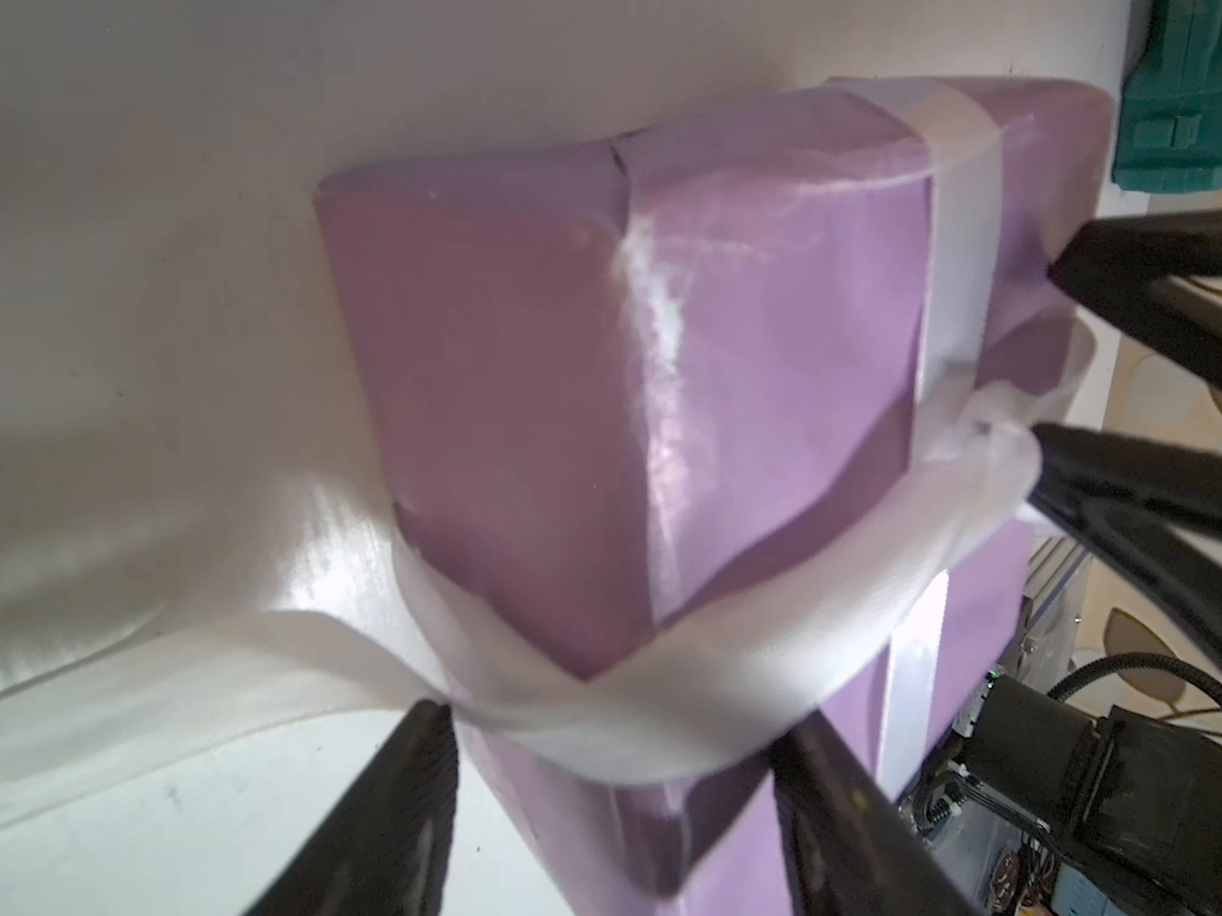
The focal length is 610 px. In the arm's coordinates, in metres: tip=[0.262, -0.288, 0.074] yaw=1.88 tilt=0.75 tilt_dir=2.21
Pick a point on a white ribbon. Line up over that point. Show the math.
White ribbon: at (383, 644)
Spot straight below the gripper: (616, 732)
Offset right in the picture ≈ -0.015 m
Offset up in the picture ≈ -0.011 m, after correcting for the viewing angle (in raw pixels, the point is above the landing spot)
Picture right, in the arm's axes = (cos(yaw), sin(yaw)) = (cos(1.88), sin(1.88)) = (-0.304, 0.953)
Picture up, in the arm's axes = (-sin(yaw), cos(yaw)) = (-0.953, -0.304)
Move = offset right × picture right + offset up × picture up = -0.015 × (-0.304, 0.953) + (-0.011) × (-0.953, -0.304) = (0.015, -0.011) m
New position = tip + move = (0.262, -0.288) + (0.015, -0.011) = (0.277, -0.299) m
Length of the move = √(0.015² + (-0.011)²) = 0.019 m
Lined up already (within 0.02 m)? 0.019 < 0.02, so yes
